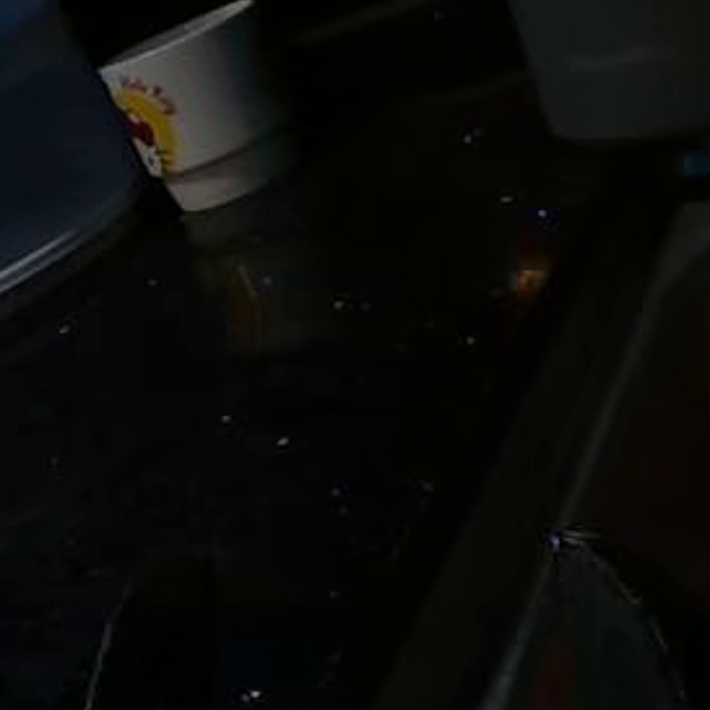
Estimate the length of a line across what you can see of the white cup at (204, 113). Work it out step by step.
Physical size ≈ 7.6 cm
Edges: (135, 144), (271, 84)
Apparent size = √((271 - 135)² + (144 - 84)²) = 149 px
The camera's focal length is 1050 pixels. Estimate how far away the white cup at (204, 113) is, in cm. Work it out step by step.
Distance = focal length · physical size / apparent size = 1050 · 7.6 / 149 = 53.6 cm
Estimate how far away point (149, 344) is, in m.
0.41
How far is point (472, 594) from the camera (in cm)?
23.4
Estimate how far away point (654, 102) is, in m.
0.37
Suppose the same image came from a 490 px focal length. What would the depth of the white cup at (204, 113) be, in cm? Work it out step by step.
Distance = focal length · physical size / apparent size = 490 · 7.6 / 149 = 25.0 cm
